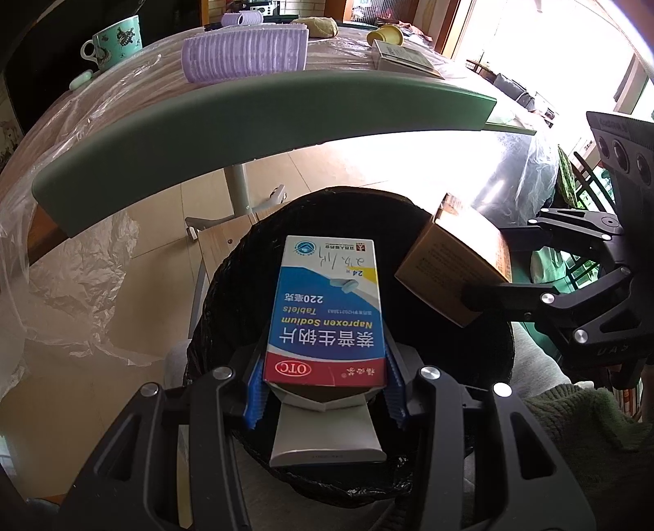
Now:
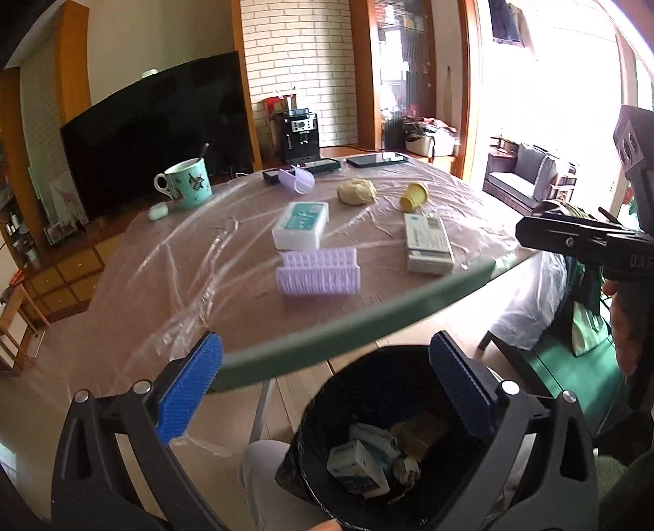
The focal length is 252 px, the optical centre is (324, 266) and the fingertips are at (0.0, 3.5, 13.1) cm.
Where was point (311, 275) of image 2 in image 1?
[232, 40]
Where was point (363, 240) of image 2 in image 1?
[317, 51]
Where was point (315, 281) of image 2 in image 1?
[236, 49]
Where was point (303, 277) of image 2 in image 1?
[219, 46]
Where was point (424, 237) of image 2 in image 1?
[401, 53]
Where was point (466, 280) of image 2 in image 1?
[459, 92]
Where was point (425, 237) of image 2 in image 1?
[402, 54]
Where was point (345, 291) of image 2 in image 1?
[283, 67]
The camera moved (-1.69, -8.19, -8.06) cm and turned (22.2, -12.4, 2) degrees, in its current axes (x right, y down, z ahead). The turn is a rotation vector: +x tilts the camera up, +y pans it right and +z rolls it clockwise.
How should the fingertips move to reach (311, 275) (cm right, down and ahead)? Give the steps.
Match in image 1: (232, 40)
Lens distortion: too large to triangulate
Estimated depth ~ 21.1 cm
Right of the camera = (x - centre x) * depth / focal length = (311 - 324) * 21.1 / 252 = -1.1 cm
Down from the camera = (y - centre y) * depth / focal length = (275 - 266) * 21.1 / 252 = 0.8 cm
From the fingertips = (right, down, depth) - fingertips = (-1.1, 0.8, 21.1) - (0.0, 3.5, 13.1) = (-1.1, -2.7, 8.0) cm
Between the fingers? no
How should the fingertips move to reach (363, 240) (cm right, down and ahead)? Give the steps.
Match in image 1: (317, 51)
Lens distortion: too large to triangulate
Estimated depth ~ 29.7 cm
Right of the camera = (x - centre x) * depth / focal length = (363 - 324) * 29.7 / 252 = 4.6 cm
Down from the camera = (y - centre y) * depth / focal length = (240 - 266) * 29.7 / 252 = -3.1 cm
From the fingertips = (right, down, depth) - fingertips = (4.6, -3.1, 29.7) - (0.0, 3.5, 13.1) = (4.6, -6.6, 16.6) cm
Between the fingers? no
